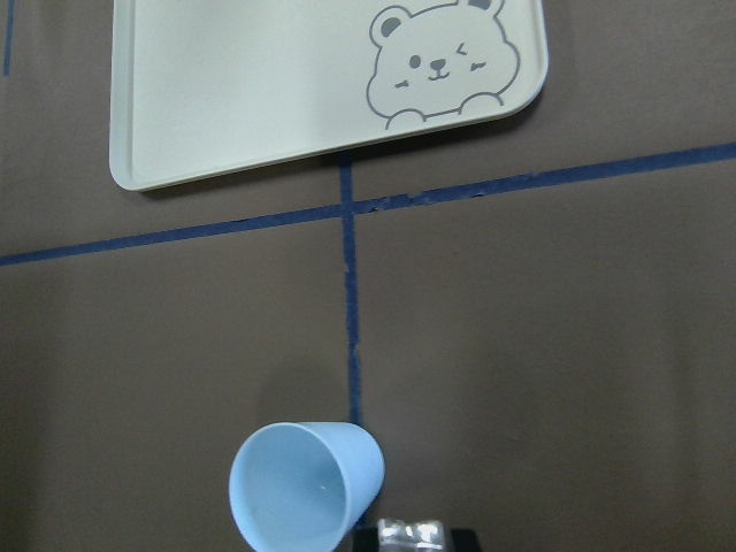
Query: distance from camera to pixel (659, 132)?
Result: ~314 mm
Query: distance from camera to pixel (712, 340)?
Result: ~289 mm
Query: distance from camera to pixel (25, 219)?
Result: ~499 mm
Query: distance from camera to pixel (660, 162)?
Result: ~311 mm
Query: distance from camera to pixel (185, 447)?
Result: ~399 mm
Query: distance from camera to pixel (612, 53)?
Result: ~329 mm
